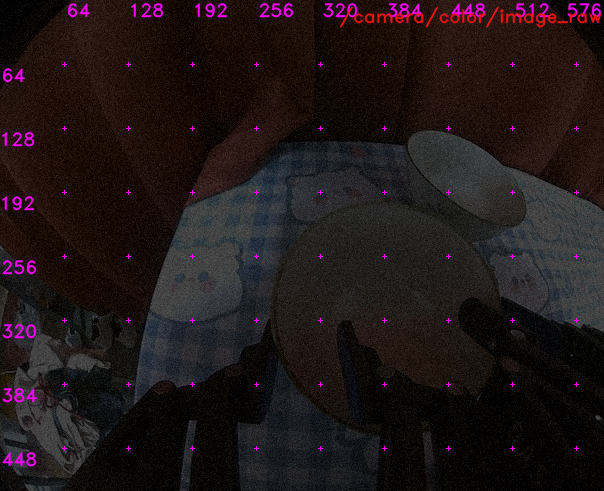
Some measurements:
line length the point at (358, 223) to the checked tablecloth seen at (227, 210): 152 mm
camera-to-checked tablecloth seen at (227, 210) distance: 238 mm
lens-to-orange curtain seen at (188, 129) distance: 271 mm
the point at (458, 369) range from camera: 98 mm
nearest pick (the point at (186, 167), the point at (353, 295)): The point at (353, 295)
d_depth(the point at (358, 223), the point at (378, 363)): 58 mm
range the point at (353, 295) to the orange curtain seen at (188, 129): 295 mm
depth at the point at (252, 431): 125 mm
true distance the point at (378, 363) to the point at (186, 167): 325 mm
